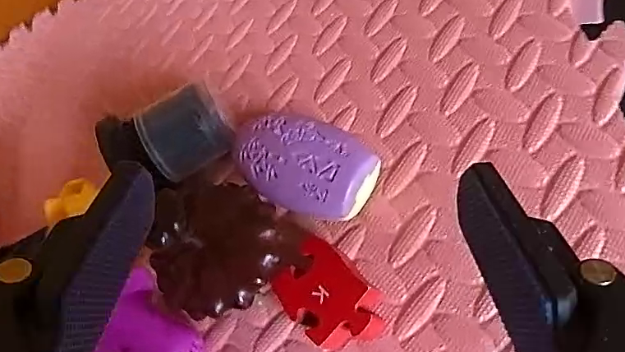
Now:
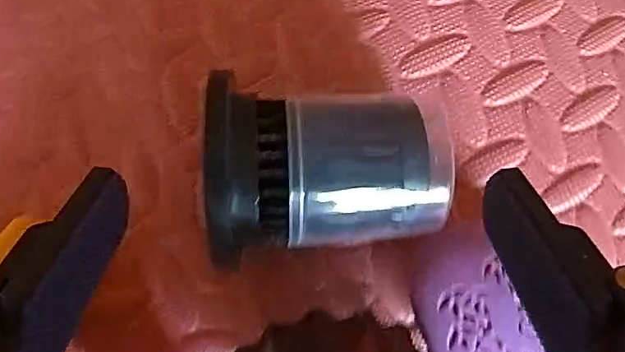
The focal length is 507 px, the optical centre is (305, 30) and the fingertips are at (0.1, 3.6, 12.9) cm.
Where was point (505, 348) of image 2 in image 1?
[282, 158]
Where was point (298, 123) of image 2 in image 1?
[140, 122]
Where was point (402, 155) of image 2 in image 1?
[187, 105]
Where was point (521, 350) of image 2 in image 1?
[292, 154]
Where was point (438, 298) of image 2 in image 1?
[240, 158]
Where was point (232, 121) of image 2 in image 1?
[108, 139]
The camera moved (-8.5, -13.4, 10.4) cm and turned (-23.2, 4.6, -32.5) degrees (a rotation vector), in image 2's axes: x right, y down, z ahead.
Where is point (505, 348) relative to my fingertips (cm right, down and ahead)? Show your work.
In image 1: (282, 158)
Lens distortion: too large to triangulate
Depth ≈ 11.0 cm
Right of the camera ≈ 5.4 cm
Down from the camera ≈ 8.6 cm
Offset = (right, down, depth) - fingertips = (5.4, 8.6, 11.0) - (0.1, 3.6, 12.9) = (5.3, 5.0, -1.9) cm
Between the fingers? no
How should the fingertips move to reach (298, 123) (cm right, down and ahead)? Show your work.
In image 1: (140, 122)
Lens distortion: small
With the camera's turn undone = (140, 122) rotated by (23.2, -4.6, 32.5) degrees = (121, -201)
Parallax in y = -201 - 123 = -324 px
Pixels from centre = -201 - 30 = -231 px
Depth = (focal length · move down - pixels from centre · move ahead) / parallax = (507 · (-13.4) - (-231) · 10.4) / (-324) = (-6793.8 - (-2402.4)) / (-324) = -4391.4 / (-324) = 13.6 cm
Right of the camera = (x - centre x) · depth / focal length = (298 - 305) · 13.6 / 507 = -0.2 cm
Down from the camera = (y - centre y) · depth / focal length = (123 - 30) · 13.6 / 507 = 2.5 cm
Offset = (right, down, depth) - fingertips = (-0.2, 2.5, 13.6) - (0.1, 3.6, 12.9) = (-0.3, -1.1, 0.7) cm
Between the fingers? maybe
